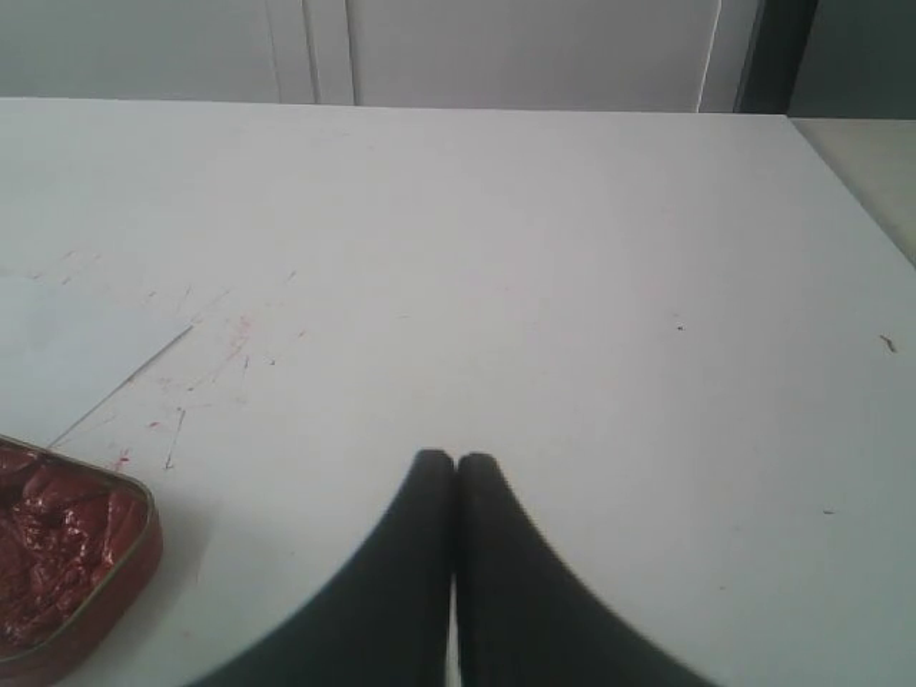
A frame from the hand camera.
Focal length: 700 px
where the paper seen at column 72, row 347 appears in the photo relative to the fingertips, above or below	above
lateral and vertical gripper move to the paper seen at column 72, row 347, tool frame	left 21.8 centimeters; down 8.9 centimeters
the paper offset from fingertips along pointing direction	27.9 centimeters
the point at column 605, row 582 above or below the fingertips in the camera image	below
